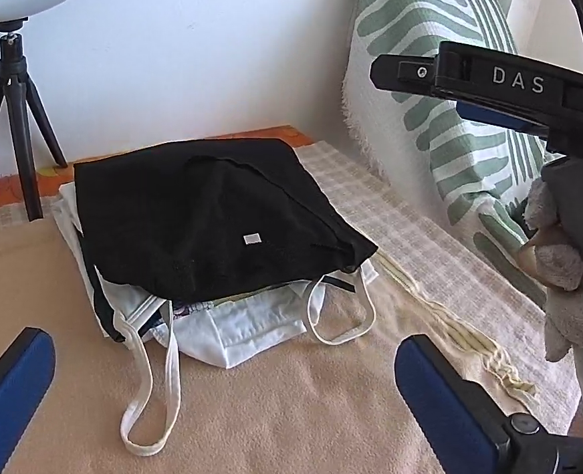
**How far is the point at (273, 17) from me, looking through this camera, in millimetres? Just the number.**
569

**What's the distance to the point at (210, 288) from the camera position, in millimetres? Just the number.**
290

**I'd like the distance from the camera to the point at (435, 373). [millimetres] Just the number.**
94

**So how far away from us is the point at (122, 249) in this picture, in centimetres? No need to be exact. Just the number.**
26

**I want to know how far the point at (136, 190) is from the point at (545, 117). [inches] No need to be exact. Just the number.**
12

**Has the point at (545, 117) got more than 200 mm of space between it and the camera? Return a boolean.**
false

